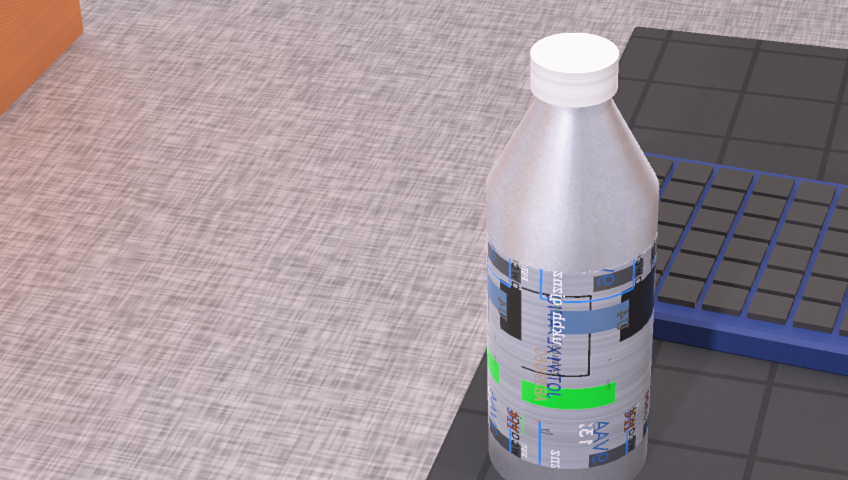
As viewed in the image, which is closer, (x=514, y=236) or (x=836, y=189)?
(x=514, y=236)

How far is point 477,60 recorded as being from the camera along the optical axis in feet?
9.004

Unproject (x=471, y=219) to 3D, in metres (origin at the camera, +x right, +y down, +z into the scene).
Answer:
(0.060, -0.026, 2.382)

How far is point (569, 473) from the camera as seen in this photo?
0.705m

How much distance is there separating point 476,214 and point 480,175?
9.6 centimetres

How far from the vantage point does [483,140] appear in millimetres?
2548

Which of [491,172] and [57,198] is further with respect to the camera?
[57,198]

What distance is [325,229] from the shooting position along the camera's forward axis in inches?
93.35

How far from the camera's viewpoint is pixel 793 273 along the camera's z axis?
805 mm

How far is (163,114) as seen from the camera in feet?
8.639

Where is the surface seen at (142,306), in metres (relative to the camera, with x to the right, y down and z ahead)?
(-0.333, 0.079, 2.239)

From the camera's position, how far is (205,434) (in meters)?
2.032

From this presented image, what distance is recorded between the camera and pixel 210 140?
2.568 meters

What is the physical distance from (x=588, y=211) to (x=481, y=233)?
1707 millimetres

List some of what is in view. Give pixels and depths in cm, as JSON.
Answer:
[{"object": "bottle", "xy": [570, 276], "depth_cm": 65.7}]

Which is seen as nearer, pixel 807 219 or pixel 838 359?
pixel 838 359

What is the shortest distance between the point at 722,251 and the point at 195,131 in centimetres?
182.5

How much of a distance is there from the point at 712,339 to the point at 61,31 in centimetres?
212.5
